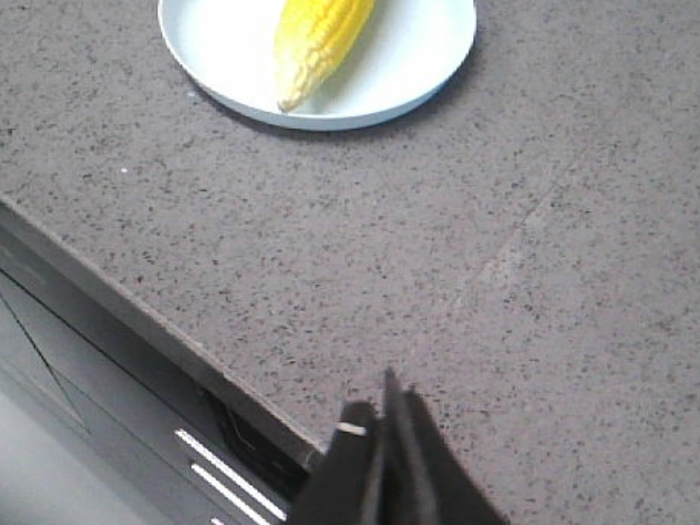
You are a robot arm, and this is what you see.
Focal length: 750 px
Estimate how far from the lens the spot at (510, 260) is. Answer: about 371 mm
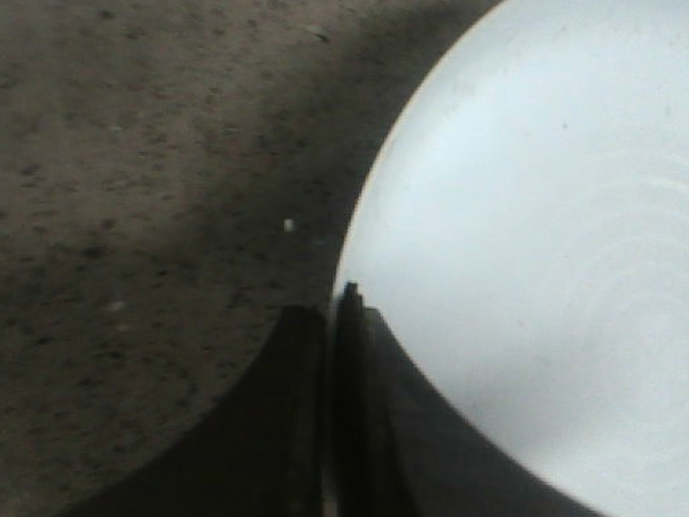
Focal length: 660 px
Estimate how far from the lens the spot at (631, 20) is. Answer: about 167 mm
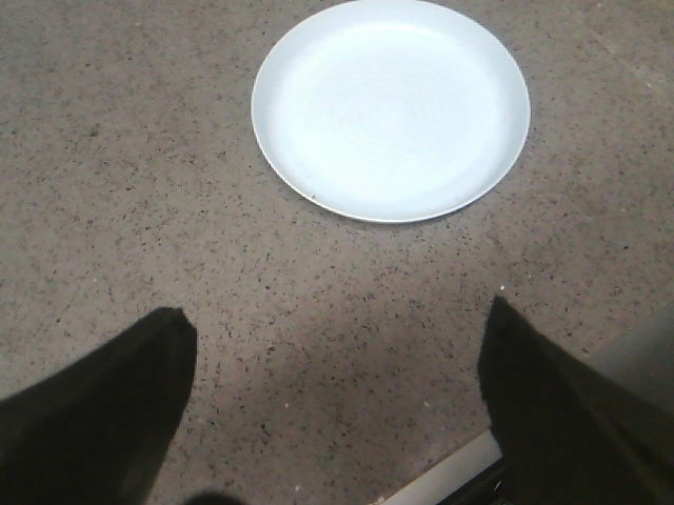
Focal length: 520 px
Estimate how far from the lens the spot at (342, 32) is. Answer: about 381 mm
